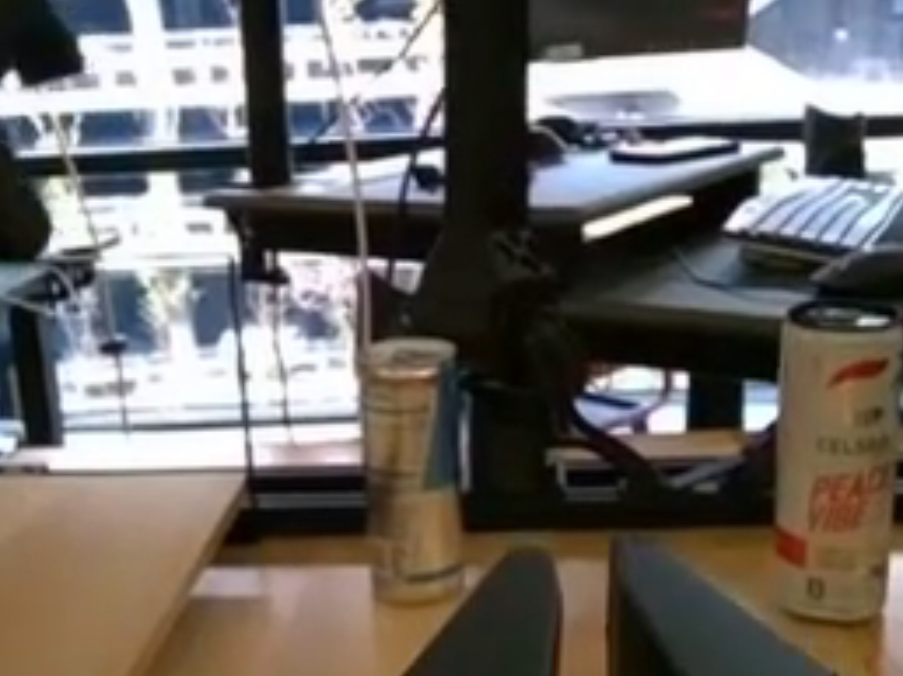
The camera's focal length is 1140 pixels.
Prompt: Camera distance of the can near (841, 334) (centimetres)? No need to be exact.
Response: 53

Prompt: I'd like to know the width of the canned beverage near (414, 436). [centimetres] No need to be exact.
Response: 5

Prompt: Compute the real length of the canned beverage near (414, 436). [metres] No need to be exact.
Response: 0.14

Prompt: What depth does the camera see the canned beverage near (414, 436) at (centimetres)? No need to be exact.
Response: 58

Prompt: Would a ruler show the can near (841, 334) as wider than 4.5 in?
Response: no

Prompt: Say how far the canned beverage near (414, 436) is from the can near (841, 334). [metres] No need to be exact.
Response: 0.21

